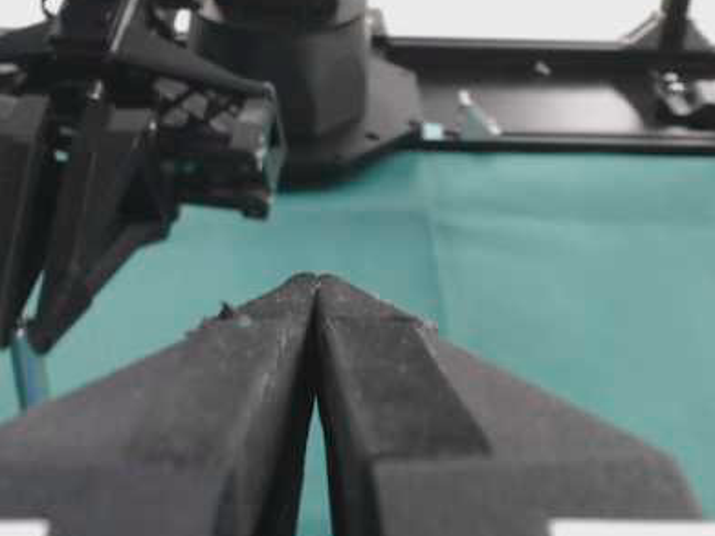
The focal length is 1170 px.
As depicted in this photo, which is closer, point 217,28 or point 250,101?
point 250,101

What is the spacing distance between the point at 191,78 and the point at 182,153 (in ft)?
0.078

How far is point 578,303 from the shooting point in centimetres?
58.5

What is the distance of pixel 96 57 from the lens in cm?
34.6

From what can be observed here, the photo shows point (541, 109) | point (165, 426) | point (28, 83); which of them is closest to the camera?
point (165, 426)

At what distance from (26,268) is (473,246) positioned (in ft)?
1.109

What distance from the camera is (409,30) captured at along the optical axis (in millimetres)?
858

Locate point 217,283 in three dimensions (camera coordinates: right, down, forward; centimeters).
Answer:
(-7.0, 0.8, 57.8)

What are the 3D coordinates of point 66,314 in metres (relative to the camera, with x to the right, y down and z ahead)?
(-0.079, 0.013, 0.316)

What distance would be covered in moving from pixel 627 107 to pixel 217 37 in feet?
0.951

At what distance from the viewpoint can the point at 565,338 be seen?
562 mm

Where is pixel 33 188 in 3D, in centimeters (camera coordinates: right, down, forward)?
(-9.1, -2.3, 32.5)

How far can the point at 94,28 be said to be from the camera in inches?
13.71

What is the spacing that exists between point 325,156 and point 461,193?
0.081 meters

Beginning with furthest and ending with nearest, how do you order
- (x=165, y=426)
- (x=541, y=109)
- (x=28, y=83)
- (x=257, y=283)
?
(x=541, y=109) → (x=257, y=283) → (x=28, y=83) → (x=165, y=426)

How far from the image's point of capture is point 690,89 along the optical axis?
31.18 inches

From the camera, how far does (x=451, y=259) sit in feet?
2.011

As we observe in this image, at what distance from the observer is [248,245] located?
1.989 ft

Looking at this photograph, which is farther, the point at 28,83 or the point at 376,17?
the point at 376,17

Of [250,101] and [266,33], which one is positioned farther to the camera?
[266,33]

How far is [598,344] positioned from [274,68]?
233 mm

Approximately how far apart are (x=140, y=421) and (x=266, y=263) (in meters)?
0.526

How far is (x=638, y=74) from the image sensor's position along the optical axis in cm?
82.4
